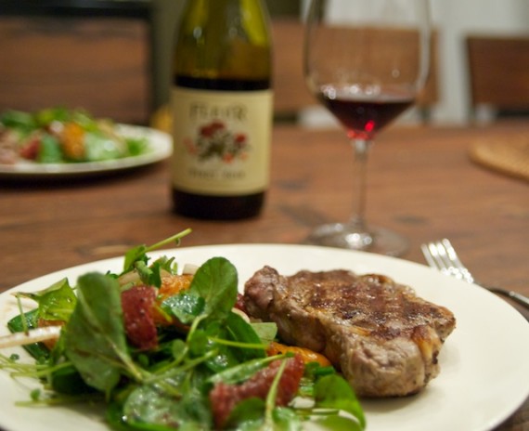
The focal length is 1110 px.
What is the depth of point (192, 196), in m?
0.91
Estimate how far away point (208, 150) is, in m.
0.89
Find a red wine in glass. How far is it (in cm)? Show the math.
Location: (364, 109)
Endpoints: (323, 104), (408, 107)
Size in the image = sqrt((408 - 323)^2 + (107 - 104)^2) = 85 px
True size ≈ 6.7 cm
Depth = focal length * true size / size in the image = 1110 * 6.7 / 85 = 87.5 cm
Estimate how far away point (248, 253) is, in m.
0.75
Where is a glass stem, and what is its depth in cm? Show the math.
Location: (359, 183)
Endpoints: (357, 231), (361, 139)
Size in the image = sqrt((361 - 357)^2 + (231 - 139)^2) = 92 px
True size ≈ 7.6 cm
Depth = focal length * true size / size in the image = 1110 * 7.6 / 92 = 91.7 cm
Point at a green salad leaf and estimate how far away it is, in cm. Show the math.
Location: (98, 333)
Endpoints: (92, 273), (106, 393)
Size in the image = sqrt((106 - 92)^2 + (393 - 273)^2) = 121 px
True size ≈ 6.4 cm
Depth = focal length * true size / size in the image = 1110 * 6.4 / 121 = 58.7 cm
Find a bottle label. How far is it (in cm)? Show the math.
Location: (221, 141)
Endpoints: (219, 91), (223, 194)
Size in the image = sqrt((223 - 219)^2 + (194 - 91)^2) = 103 px
True size ≈ 8.3 cm
Depth = focal length * true size / size in the image = 1110 * 8.3 / 103 = 89.4 cm
